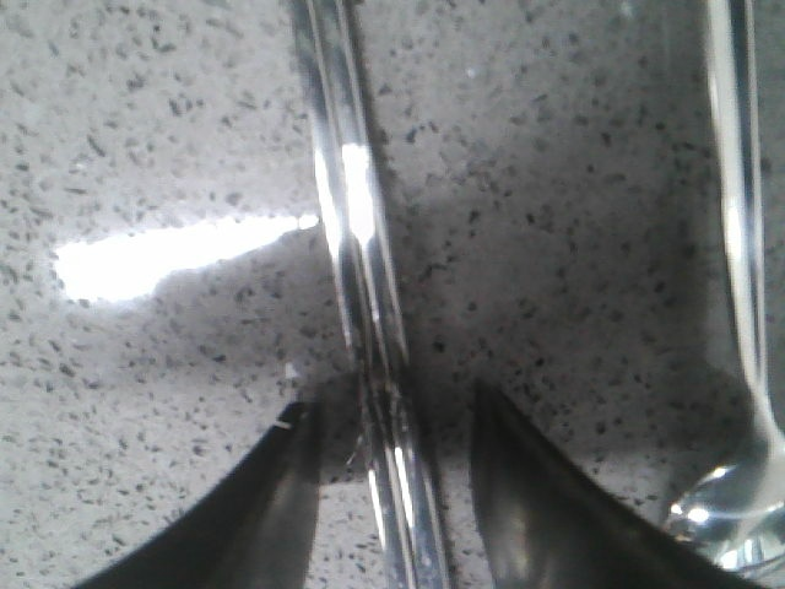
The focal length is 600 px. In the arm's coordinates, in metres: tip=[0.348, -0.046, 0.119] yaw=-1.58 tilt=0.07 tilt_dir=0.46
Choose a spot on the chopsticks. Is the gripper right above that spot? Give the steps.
Chopsticks: pixel (369, 308)
Spot straight below the gripper: (404, 423)
Error right in the picture ≈ -0.006 m
Error up in the picture ≈ 0.025 m
Picture right, in the arm's axes = (cos(yaw), sin(yaw)) = (cos(-1.58), sin(-1.58)) = (-0.009, -1.000)
Picture up, in the arm's axes = (-sin(yaw), cos(yaw)) = (1.000, -0.009)
Move = error right × picture right + error up × picture up = -0.006 × (-0.009, -1.000) + 0.025 × (1.000, -0.009) = (0.025, 0.006) m
Goal = tip + move = (0.348, -0.046) + (0.025, 0.006) = (0.373, -0.040) m
Distance to move = √(0.025² + 0.006²) = 0.026 m
Lined up (within 0.02 m)? 0.026 ≥ 0.02, so no
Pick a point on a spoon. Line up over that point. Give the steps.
Spoon: pixel (742, 308)
Spot straight below the gripper: (404, 423)
Error right in the picture ≈ 0.066 m
Error up in the picture ≈ 0.024 m
Picture right, in the arm's axes = (cos(yaw), sin(yaw)) = (cos(-1.58), sin(-1.58)) = (-0.009, -1.000)
Picture up, in the arm's axes = (-sin(yaw), cos(yaw)) = (1.000, -0.009)
Move = error right × picture right + error up × picture up = 0.066 × (-0.009, -1.000) + 0.024 × (1.000, -0.009) = (0.023, -0.066) m
Goal = tip + move = (0.348, -0.046) + (0.023, -0.066) = (0.371, -0.112) m
Distance to move = √(0.023² + (-0.066)²) = 0.070 m
Already lined up (within 0.02 m)? 0.070 ≥ 0.02, so no
